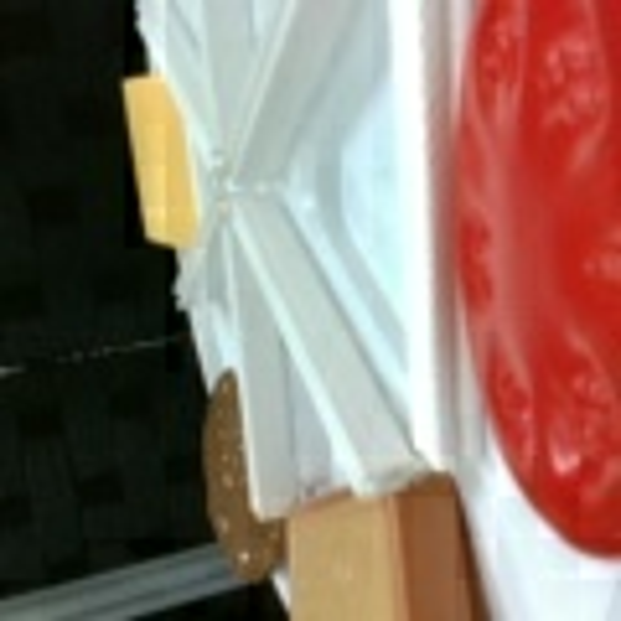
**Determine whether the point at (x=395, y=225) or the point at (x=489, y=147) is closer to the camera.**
The point at (x=489, y=147).

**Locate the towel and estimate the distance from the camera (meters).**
I can't spot any towel.

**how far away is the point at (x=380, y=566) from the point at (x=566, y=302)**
~0.078 metres.

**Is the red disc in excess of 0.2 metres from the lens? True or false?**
False.

